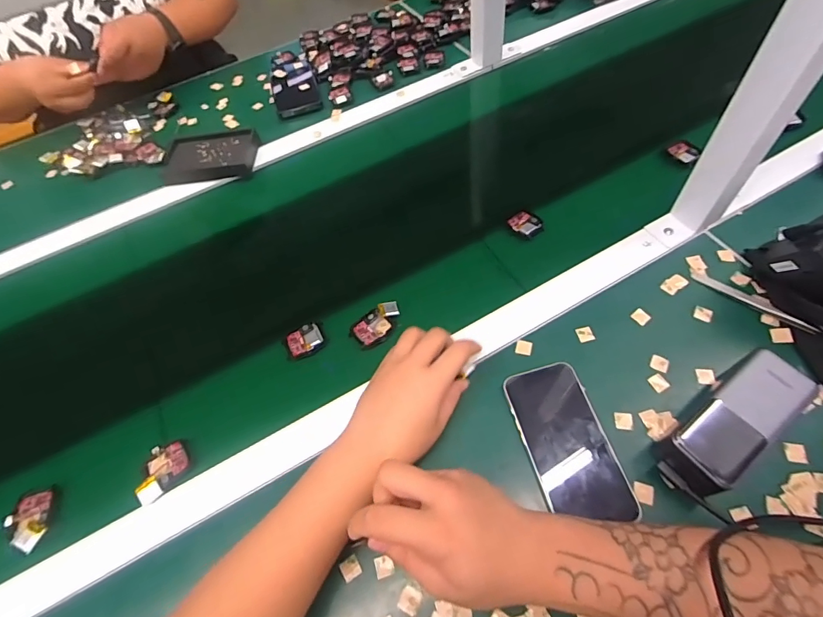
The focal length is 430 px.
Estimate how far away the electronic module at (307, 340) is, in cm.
47.7
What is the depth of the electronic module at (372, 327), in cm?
47.7
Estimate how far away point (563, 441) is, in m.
0.380
